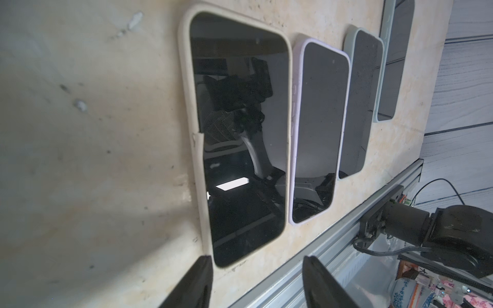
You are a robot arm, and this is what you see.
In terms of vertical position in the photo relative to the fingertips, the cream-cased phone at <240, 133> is further up.
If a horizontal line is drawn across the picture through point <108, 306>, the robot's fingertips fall above it.
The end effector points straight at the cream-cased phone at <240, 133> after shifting 1 centimetre to the left and 5 centimetres up.
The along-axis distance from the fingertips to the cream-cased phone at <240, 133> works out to 4 centimetres.
